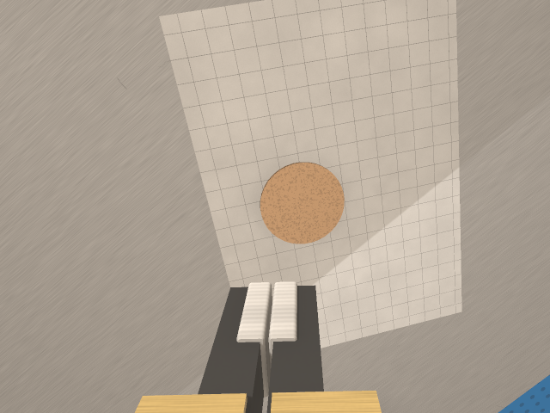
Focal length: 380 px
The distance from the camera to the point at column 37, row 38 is 0.333 meters.
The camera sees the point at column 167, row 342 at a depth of 0.440 meters.
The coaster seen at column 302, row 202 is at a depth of 0.400 meters.
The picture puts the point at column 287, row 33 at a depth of 0.350 meters.
